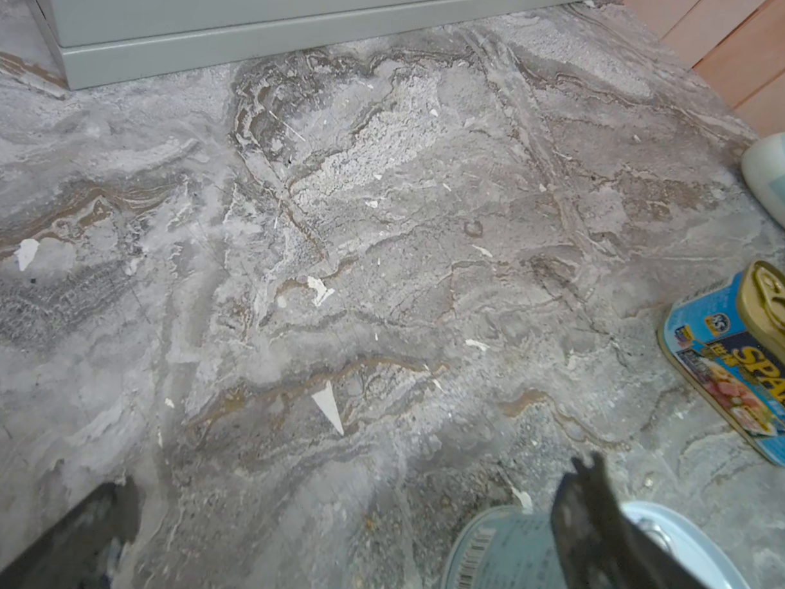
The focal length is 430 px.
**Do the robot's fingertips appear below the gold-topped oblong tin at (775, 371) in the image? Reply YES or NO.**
YES.

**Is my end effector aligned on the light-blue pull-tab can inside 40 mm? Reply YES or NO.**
NO.

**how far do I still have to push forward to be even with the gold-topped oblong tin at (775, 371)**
105 mm.

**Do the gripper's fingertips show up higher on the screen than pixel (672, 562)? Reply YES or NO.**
YES.

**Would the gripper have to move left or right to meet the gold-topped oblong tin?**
Right.

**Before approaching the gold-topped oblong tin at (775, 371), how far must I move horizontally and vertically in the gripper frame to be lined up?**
Right by 221 mm and down by 58 mm.

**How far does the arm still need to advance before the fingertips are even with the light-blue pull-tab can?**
23 mm.

